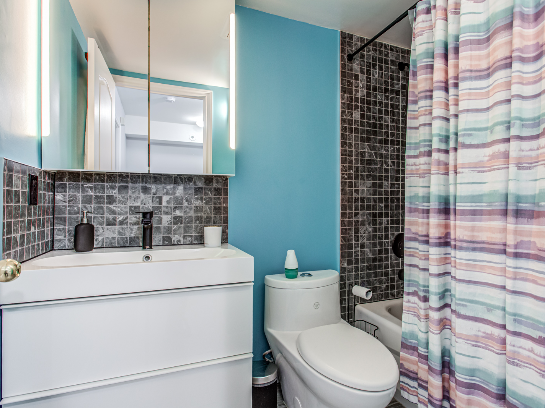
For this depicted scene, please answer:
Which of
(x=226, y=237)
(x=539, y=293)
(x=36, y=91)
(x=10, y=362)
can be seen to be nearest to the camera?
(x=539, y=293)

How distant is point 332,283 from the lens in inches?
66.5

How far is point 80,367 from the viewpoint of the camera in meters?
1.11

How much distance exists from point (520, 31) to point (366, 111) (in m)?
1.08

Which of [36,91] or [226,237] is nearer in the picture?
[36,91]

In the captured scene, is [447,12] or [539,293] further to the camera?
[447,12]

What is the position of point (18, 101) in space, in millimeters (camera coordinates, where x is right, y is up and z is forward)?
(-913, 368, 1147)

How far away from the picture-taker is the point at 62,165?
138cm

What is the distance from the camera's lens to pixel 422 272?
1.32m

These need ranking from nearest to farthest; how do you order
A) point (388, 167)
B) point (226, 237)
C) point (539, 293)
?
point (539, 293), point (226, 237), point (388, 167)

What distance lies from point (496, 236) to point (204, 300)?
3.58 feet

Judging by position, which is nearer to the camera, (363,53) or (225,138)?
(225,138)

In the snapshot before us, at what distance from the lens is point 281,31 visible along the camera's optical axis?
6.00ft

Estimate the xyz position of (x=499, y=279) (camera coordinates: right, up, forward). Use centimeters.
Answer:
(74, -25, 100)

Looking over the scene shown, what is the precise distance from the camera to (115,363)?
3.79ft

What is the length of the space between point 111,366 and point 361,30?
86.5 inches

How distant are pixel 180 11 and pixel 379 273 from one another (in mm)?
1888

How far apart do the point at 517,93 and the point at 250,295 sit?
1.20 meters

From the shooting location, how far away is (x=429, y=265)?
1244mm

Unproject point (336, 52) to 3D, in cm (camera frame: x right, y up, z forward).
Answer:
(41, 96, 196)

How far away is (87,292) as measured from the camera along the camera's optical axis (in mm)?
1109

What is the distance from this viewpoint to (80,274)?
1.10 m

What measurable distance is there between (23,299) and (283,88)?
60.8 inches
